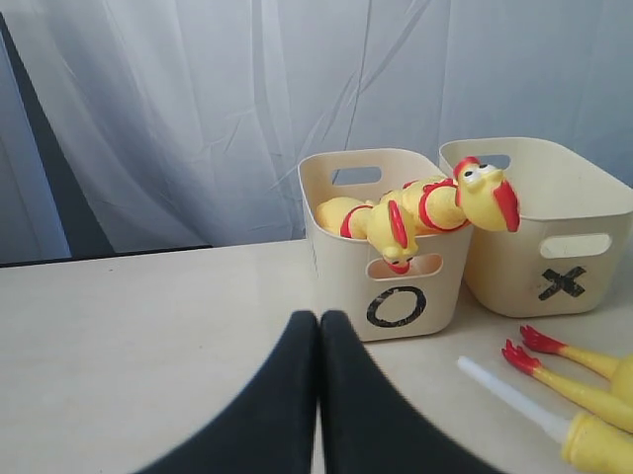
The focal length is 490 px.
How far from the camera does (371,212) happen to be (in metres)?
0.399

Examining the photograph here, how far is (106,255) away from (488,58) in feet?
2.785

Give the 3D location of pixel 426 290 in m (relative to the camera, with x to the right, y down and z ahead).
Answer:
(0.119, 0.081, 0.520)

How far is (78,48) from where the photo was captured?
2.545 ft

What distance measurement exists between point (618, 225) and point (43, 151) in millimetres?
936

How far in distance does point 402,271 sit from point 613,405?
240 mm

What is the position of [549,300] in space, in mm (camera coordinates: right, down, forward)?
(274, 101, 575)

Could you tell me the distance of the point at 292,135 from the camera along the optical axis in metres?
0.832

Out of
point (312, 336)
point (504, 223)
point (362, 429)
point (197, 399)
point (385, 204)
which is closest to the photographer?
point (362, 429)

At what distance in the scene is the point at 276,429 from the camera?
0.227 feet

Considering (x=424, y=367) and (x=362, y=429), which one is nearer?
(x=362, y=429)

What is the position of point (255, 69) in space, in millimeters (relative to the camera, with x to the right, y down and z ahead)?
(-94, -231, 774)

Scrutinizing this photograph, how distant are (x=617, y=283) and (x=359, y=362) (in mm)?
683

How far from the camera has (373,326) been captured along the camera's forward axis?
1.764ft

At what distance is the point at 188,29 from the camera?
0.741 metres

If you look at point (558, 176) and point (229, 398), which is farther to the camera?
point (558, 176)

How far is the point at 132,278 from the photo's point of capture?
67.6 cm

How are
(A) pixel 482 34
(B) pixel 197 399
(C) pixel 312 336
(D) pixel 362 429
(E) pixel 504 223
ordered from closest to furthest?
1. (D) pixel 362 429
2. (C) pixel 312 336
3. (E) pixel 504 223
4. (B) pixel 197 399
5. (A) pixel 482 34

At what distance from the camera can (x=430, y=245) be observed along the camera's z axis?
1.589 ft

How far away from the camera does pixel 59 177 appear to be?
0.952 m

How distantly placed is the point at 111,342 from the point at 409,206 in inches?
14.69

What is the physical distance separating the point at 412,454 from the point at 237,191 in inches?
33.19

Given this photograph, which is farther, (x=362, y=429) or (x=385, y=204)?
(x=385, y=204)
